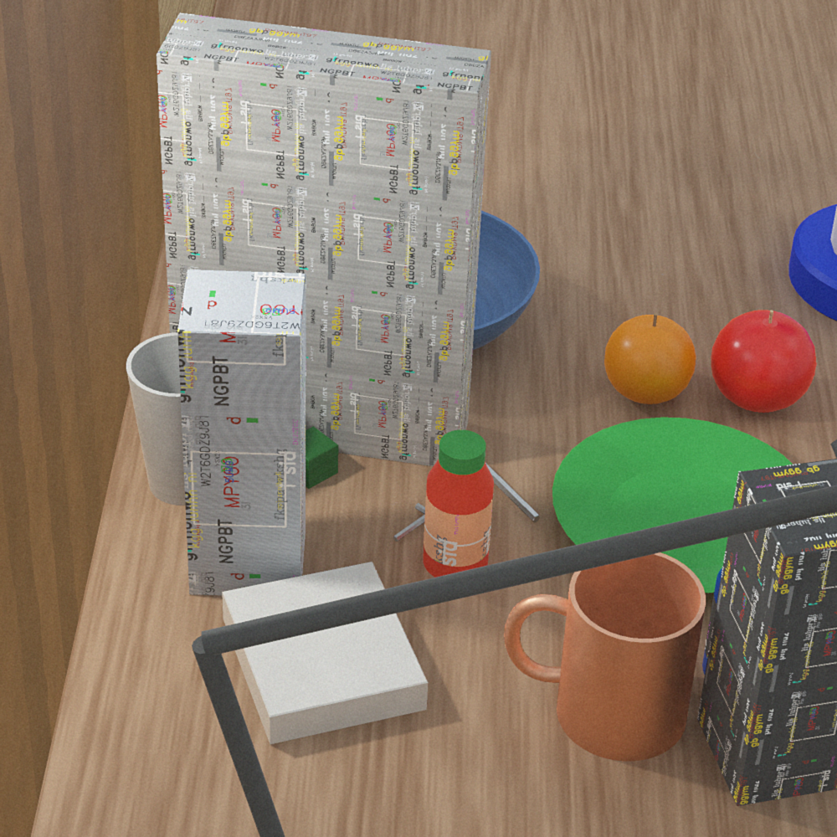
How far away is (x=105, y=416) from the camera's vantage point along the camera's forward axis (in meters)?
2.557

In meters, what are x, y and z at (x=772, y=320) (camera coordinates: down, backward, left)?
(-0.071, -1.564, -0.255)

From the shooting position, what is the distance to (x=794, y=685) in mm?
1240

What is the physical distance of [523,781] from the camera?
4.294ft

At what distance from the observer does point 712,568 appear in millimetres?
1452

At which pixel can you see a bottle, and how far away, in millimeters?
(458, 505), 1398 millimeters

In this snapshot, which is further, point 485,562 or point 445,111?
point 485,562

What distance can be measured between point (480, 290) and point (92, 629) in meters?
0.449

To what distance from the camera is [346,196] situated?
4.603ft

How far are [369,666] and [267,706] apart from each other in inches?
2.79

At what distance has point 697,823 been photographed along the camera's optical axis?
1288 millimetres

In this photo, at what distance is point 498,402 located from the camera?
159.2 centimetres

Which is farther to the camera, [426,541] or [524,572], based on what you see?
[426,541]

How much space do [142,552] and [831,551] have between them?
0.493 metres

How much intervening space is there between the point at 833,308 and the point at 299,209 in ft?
1.565

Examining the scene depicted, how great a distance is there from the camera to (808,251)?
1.696m

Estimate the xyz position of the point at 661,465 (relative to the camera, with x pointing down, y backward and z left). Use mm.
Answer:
(33, -1534, -172)

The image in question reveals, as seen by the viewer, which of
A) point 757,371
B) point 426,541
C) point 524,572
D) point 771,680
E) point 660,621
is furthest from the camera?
point 757,371
